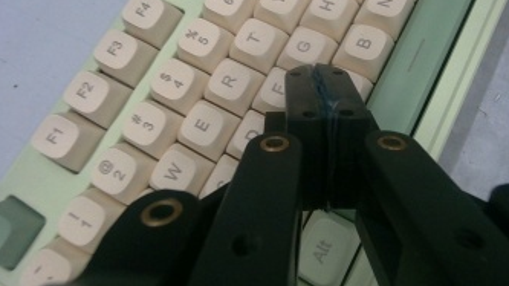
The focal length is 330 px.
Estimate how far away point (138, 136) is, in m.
0.117
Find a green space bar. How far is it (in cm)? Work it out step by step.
Pixel: (424, 46)
Endpoints: (410, 18), (454, 38)
Apparent span = √((454 − 410)² + (38 − 18)²) = 48 px
Physical span ≈ 1.7 cm
Depth = focal length × physical span ÷ apparent span = 330 × 1.7 ÷ 48 = 11.7 cm
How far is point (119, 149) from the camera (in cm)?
11.6
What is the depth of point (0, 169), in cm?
16.5
